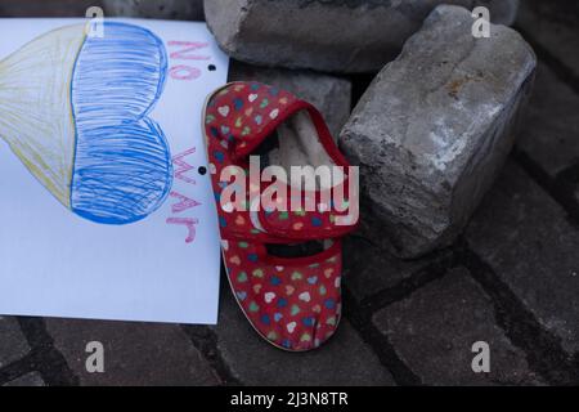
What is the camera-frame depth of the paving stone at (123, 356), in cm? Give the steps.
Edge pixels: (46, 319), (220, 382)
True span parallel to the image plane ~ 10.9 cm
Span in the image = sqrt((220 - 46)**2 + (382 - 319)**2) = 185 px
Focal length ~ 850 px
Distance = focal length * true span / span in the image = 850 * 10.9 / 185 = 50.1 cm
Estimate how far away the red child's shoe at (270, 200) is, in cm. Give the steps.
Edge pixels: (265, 83), (304, 351)
True span parallel to the image plane ~ 16.2 cm
Span in the image = sqrt((304 - 265)**2 + (351 - 83)**2) = 271 px
Distance = focal length * true span / span in the image = 850 * 16.2 / 271 = 50.8 cm
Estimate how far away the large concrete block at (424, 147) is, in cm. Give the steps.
Edge pixels: (510, 26), (375, 242)
True span parallel to the image plane ~ 15.3 cm
Span in the image = sqrt((510 - 375)**2 + (242 - 26)**2) = 255 px
Distance = focal length * true span / span in the image = 850 * 15.3 / 255 = 51.0 cm
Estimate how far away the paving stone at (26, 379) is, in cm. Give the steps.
Edge pixels: (2, 385), (46, 385)
True span parallel to the image plane ~ 2.6 cm
Span in the image = 46 - 2 = 44 px
Distance = focal length * true span / span in the image = 850 * 2.6 / 44 = 50.2 cm
